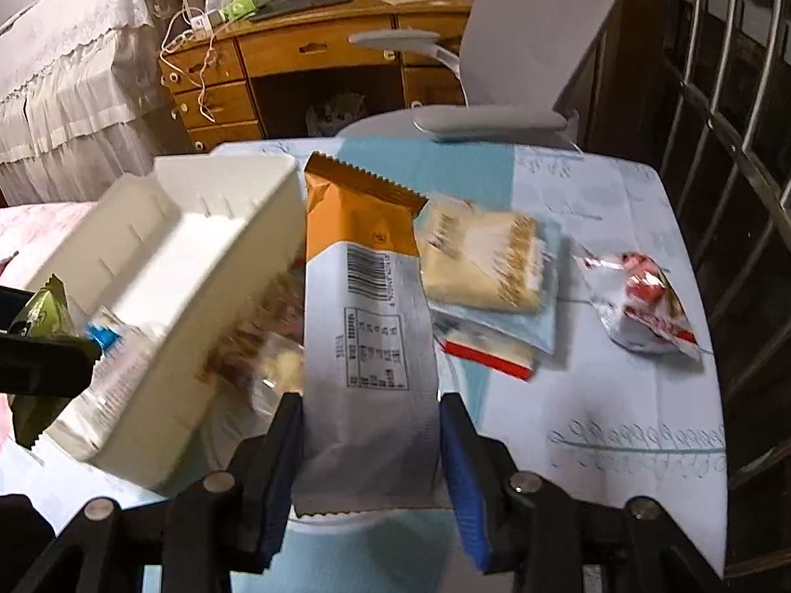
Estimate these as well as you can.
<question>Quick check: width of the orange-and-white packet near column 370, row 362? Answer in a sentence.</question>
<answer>Width-wise, the orange-and-white packet near column 370, row 362 comes in at 37 mm.</answer>
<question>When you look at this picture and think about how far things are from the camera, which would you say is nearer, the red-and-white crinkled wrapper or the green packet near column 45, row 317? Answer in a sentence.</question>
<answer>Of the two, the red-and-white crinkled wrapper and the green packet near column 45, row 317, the one nearest the camera is the green packet.</answer>
